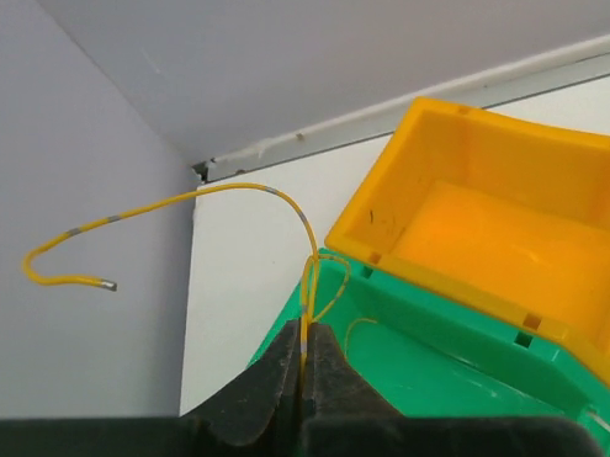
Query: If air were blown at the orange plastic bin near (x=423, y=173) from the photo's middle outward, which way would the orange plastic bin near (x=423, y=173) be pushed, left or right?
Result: right
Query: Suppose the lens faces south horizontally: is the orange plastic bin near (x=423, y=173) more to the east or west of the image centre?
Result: west
